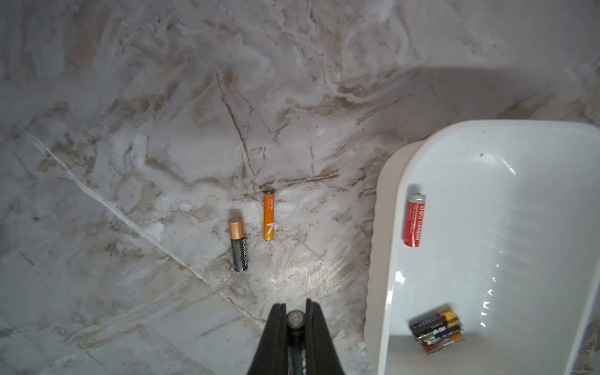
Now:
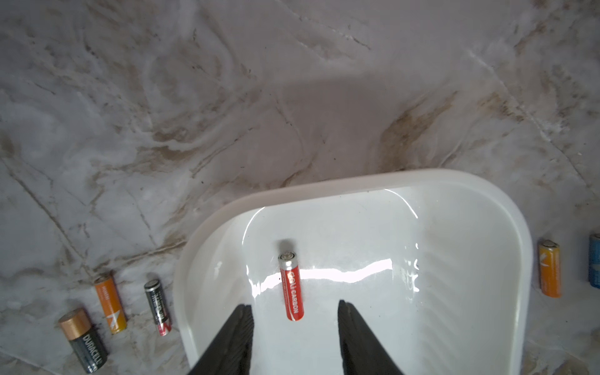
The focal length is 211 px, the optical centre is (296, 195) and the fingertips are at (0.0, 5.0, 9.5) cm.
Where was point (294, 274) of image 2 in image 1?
[422, 208]
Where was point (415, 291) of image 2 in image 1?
[498, 240]
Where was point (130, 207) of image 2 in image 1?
[304, 140]
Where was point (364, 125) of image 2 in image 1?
[487, 106]
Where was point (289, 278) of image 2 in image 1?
[419, 210]
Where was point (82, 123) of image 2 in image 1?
[289, 69]
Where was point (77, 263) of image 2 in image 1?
[248, 179]
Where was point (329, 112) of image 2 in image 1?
[466, 93]
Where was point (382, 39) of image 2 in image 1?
[512, 48]
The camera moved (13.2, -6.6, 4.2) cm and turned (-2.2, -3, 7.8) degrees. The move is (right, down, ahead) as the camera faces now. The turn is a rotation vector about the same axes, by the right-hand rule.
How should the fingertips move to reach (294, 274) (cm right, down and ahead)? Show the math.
In image 1: (422, 208)
Lens distortion: small
Without the rotation = (422, 208) rotated by (2.2, 3, -7.8) degrees = (438, 182)
Parallax in x = 438 - 294 = 144 px
Pixels from centre = 438 - 296 = 142 px
Depth = (focal length * move right - pixels from centre * move ahead) / parallax = (211 * 13.2 - 142 * 4.2) / 144 = (2785.2 - 596.4) / 144 = 2188.8 / 144 = 15.2 cm
Right of the camera ~ -0.2 cm
Down from the camera ~ 5.3 cm
Offset = (right, down, depth) - fingertips = (-0.2, 5.3, 15.2) - (0.0, 5.0, 9.5) = (-0.2, 0.3, 5.7) cm
Between the fingers? no
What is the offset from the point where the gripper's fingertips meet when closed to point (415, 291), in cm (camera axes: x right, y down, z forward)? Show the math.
In image 1: (498, 240)
Lens distortion: small
Without the rotation = (498, 240) rotated by (2.2, 3, -7.8) degrees = (523, 204)
Parallax in x = 523 - 415 = 108 px
Pixels from centre = 523 - 296 = 227 px
Depth = (focal length * move right - pixels from centre * move ahead) / parallax = (211 * 13.2 - 227 * 4.2) / 108 = (2785.2 - 953.4) / 108 = 1831.8 / 108 = 17.0 cm
Right of the camera ~ 9.6 cm
Down from the camera ~ 7.3 cm
Offset = (right, down, depth) - fingertips = (9.6, 7.3, 17.0) - (0.0, 5.0, 9.5) = (9.6, 2.3, 7.5) cm
Between the fingers? no
